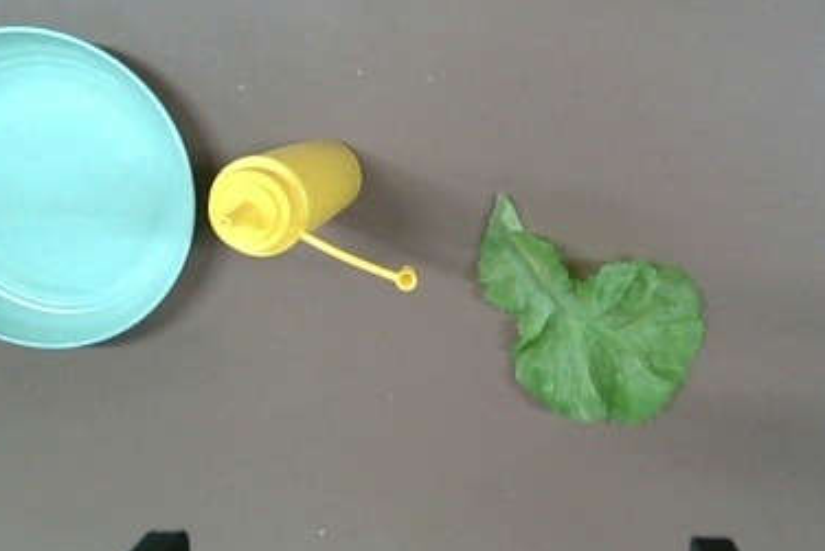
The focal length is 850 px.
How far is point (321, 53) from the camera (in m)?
0.52
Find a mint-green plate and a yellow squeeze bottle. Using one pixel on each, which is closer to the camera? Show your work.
Mint-green plate: pixel (36, 185), depth ~ 53.7 cm
Yellow squeeze bottle: pixel (288, 194), depth ~ 39.2 cm
Comparison: 39.2 < 53.7
Closer to the camera: yellow squeeze bottle
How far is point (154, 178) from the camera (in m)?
0.53
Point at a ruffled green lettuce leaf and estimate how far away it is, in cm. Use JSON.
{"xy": [595, 334], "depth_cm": 54.0}
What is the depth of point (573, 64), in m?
0.52
